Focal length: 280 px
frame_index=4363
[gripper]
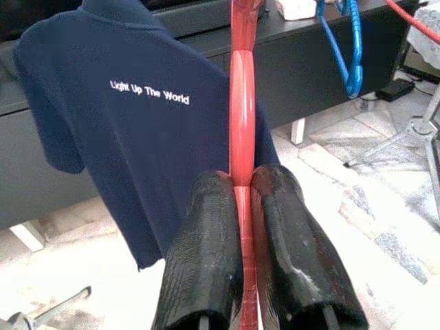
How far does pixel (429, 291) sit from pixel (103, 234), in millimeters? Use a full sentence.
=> The vector from pixel (103, 234) to pixel (429, 291) has a length of 958 mm.
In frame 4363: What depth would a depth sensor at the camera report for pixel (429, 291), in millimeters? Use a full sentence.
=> The depth of pixel (429, 291) is 718 mm.
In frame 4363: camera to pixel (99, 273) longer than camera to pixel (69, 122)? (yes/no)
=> yes
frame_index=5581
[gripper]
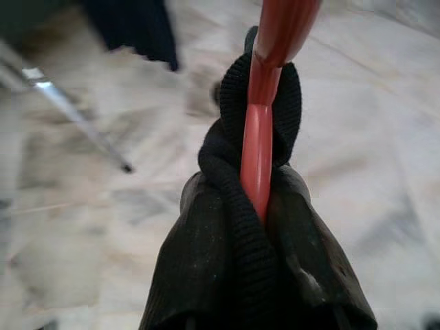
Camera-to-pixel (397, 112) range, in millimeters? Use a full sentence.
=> From the lens, pixel (397, 112) is about 816 mm away.
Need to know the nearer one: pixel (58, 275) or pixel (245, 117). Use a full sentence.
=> From the camera's viewpoint, the closer of pixel (58, 275) and pixel (245, 117) is pixel (245, 117).
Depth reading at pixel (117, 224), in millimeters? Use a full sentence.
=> The distance from the camera to pixel (117, 224) is 784 mm.
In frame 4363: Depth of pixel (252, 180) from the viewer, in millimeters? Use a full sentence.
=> Pixel (252, 180) lies at roughly 100 mm from the camera.
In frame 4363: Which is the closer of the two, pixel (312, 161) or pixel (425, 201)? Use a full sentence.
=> Checking pixel (312, 161) against pixel (425, 201), the one with less depth is pixel (425, 201).
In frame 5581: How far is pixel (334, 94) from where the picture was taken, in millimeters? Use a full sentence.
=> Pixel (334, 94) is at a depth of 857 mm.
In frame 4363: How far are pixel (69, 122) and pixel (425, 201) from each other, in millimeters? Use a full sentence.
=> distance from pixel (69, 122) to pixel (425, 201) is roughly 1071 mm
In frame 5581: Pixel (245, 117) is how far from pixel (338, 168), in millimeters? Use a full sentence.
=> The vector from pixel (338, 168) to pixel (245, 117) has a length of 776 mm.
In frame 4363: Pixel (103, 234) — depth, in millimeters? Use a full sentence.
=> Looking through the camera, pixel (103, 234) is about 919 mm away.
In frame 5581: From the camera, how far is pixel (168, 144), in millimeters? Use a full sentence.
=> Pixel (168, 144) lies at roughly 855 mm from the camera.
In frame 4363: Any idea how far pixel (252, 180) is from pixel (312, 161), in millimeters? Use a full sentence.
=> Measured in 3D, the distance from pixel (252, 180) to pixel (312, 161) is 1081 mm.
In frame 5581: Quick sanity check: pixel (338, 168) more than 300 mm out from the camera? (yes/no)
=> yes
